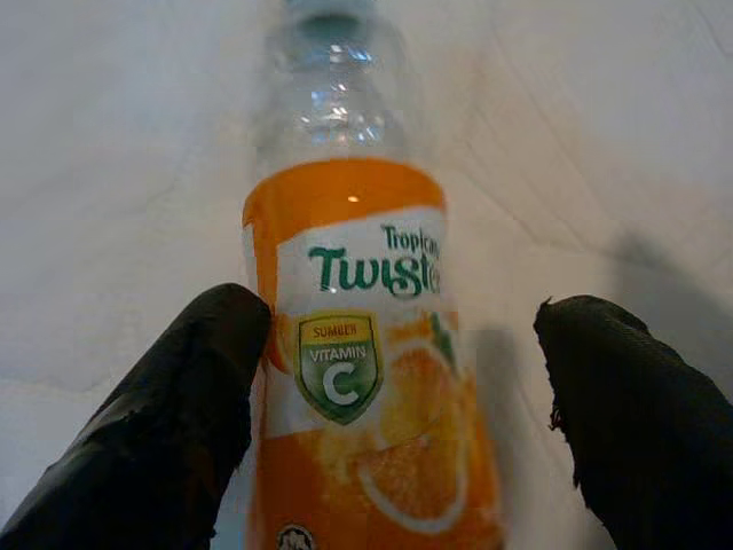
depth of the bottle at pixel x=356, y=345	10.4 cm
depth of the surface at x=355, y=193	11.6 cm
depth of the surface at x=112, y=151	15.9 cm
depth of the surface at x=36, y=59	16.1 cm
depth of the surface at x=194, y=108	16.7 cm
